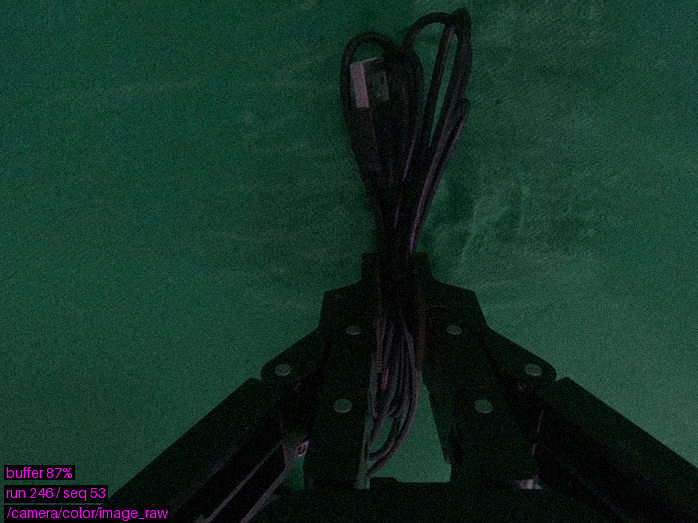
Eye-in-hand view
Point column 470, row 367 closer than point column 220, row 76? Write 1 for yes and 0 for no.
1
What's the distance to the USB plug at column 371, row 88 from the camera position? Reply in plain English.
Its depth is about 13.6 centimeters.
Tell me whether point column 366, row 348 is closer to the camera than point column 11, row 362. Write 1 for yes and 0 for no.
1
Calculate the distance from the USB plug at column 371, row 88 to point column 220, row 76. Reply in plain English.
Around 4.3 centimeters.
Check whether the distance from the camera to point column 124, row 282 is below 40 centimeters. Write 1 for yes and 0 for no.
1
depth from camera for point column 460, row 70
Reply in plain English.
Close to 13.7 centimeters.
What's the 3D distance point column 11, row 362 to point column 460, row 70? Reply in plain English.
Roughly 17.1 centimeters in a straight line.
